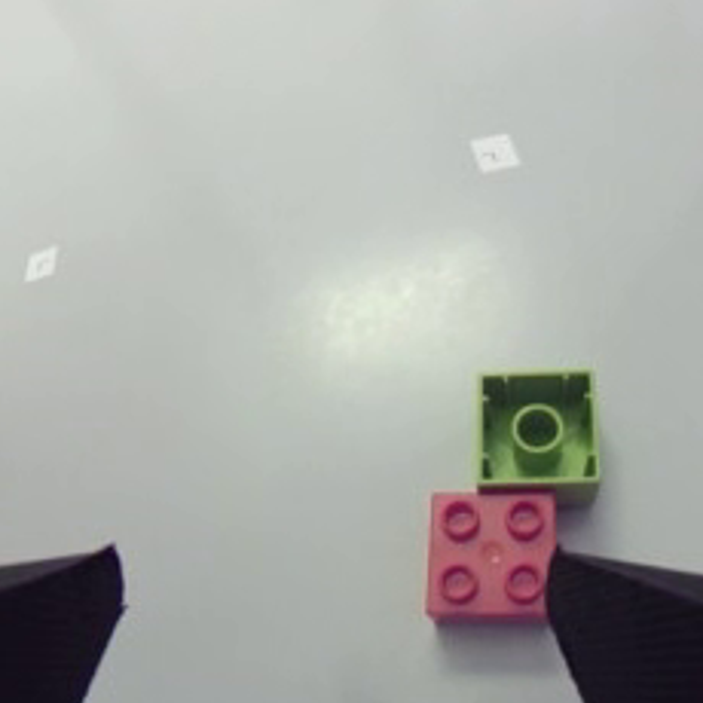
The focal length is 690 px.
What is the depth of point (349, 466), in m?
0.20
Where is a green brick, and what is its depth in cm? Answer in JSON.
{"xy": [533, 404], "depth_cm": 18.5}
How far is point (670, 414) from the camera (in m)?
0.18
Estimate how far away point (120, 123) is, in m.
0.32
